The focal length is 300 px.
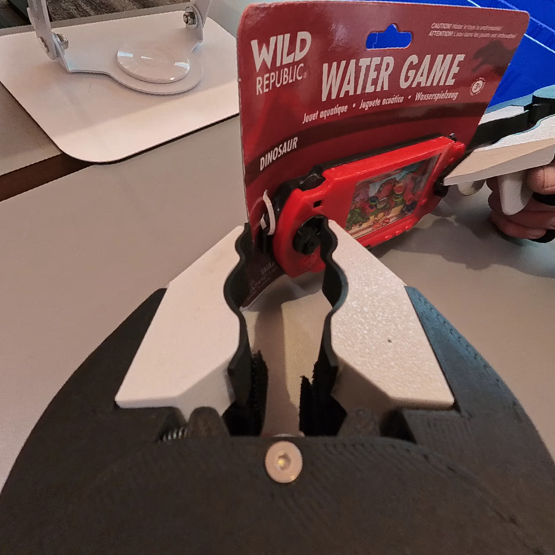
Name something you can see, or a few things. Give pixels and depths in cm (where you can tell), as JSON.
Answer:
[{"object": "grey table", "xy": [84, 284], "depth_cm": 17.9}, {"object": "carded red handheld water-game toy", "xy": [365, 207]}]

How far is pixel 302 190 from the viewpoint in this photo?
13.4cm

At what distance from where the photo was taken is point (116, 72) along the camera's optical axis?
249mm

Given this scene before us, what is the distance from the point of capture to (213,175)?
9.24 inches

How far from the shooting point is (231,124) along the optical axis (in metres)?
0.264

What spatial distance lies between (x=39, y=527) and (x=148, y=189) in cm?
20.4

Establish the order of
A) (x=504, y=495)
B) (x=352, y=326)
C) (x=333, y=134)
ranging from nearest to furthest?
(x=504, y=495) < (x=352, y=326) < (x=333, y=134)

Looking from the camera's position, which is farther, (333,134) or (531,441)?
(333,134)

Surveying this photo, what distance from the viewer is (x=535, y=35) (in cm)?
37.3

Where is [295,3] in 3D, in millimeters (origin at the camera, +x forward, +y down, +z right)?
(87, -86, 6)

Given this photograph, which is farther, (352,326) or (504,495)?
(352,326)

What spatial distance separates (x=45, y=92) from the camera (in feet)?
0.752

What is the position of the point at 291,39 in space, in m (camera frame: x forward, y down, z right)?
(0.093, -0.080, 0.005)

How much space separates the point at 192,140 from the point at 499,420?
0.859ft

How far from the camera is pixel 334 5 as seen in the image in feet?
0.313

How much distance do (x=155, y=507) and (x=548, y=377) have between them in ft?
0.925

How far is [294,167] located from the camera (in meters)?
0.133

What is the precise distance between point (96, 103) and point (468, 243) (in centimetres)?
34.0
